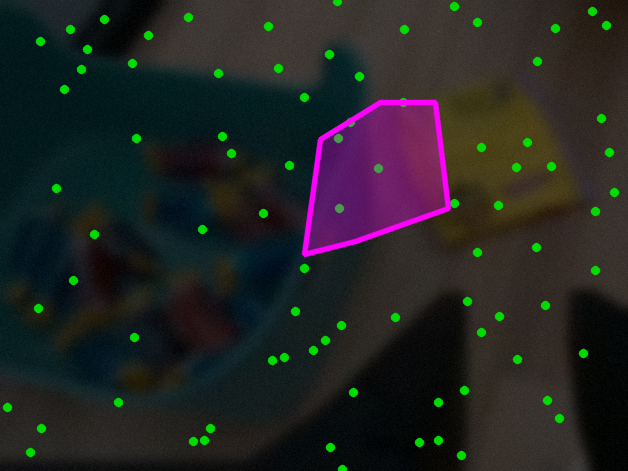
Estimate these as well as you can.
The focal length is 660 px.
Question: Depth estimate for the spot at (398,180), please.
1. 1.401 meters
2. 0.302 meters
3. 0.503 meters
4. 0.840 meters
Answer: 2.

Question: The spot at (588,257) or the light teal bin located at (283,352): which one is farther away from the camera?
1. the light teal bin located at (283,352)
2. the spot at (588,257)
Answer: 2.

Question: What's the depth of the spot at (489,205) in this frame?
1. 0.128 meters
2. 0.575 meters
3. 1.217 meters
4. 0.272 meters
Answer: 4.

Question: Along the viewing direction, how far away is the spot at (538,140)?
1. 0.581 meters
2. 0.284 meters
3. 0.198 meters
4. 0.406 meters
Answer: 2.

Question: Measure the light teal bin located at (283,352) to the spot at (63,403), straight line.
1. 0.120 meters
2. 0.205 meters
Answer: 1.

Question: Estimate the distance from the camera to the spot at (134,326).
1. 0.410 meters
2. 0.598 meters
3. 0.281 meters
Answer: 3.

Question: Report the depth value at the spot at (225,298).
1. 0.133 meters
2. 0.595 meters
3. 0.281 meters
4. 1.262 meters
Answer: 3.

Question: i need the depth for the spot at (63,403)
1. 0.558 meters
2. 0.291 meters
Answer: 2.

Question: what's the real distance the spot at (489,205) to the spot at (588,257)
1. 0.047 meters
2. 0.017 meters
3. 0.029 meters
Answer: 1.

